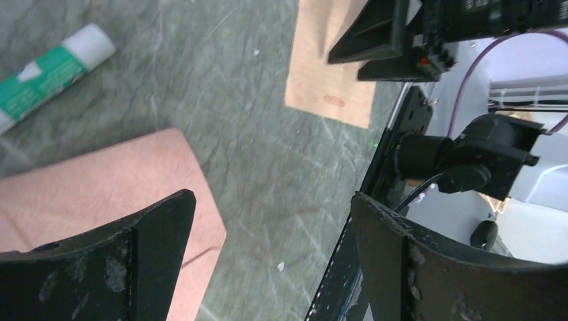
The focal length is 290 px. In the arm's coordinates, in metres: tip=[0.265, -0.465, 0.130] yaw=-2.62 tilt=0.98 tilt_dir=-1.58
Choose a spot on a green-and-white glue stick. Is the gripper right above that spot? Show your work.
Green-and-white glue stick: at (50, 73)
Where the gripper would land: (194, 173)
Offset right in the picture ≈ -0.090 m
Offset up in the picture ≈ 0.064 m
Picture right, in the arm's axes = (cos(yaw), sin(yaw)) = (cos(-2.62), sin(-2.62)) = (-0.867, -0.498)
Picture up, in the arm's axes = (-sin(yaw), cos(yaw)) = (0.498, -0.867)
Move = offset right × picture right + offset up × picture up = -0.090 × (-0.867, -0.498) + 0.064 × (0.498, -0.867) = (0.110, -0.011) m
Target = tip + move = (0.265, -0.465) + (0.110, -0.011) = (0.375, -0.476) m
Length of the move = √(0.110² + (-0.011)²) = 0.111 m
Lined up (within 0.02 m)? 0.111 ≥ 0.02, so no
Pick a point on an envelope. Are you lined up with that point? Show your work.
Envelope: at (78, 194)
Where the gripper would land: (194, 173)
Offset right in the picture ≈ -0.080 m
Offset up in the picture ≈ -0.008 m
Picture right, in the arm's axes = (cos(yaw), sin(yaw)) = (cos(-2.62), sin(-2.62)) = (-0.867, -0.498)
Picture up, in the arm's axes = (-sin(yaw), cos(yaw)) = (0.498, -0.867)
Move = offset right × picture right + offset up × picture up = -0.080 × (-0.867, -0.498) + (-0.008) × (0.498, -0.867) = (0.065, 0.047) m
Target = tip + move = (0.265, -0.465) + (0.065, 0.047) = (0.330, -0.418) m
Length of the move = √(0.065² + 0.047²) = 0.080 m
Lined up (within 0.02 m)? 0.080 ≥ 0.02, so no
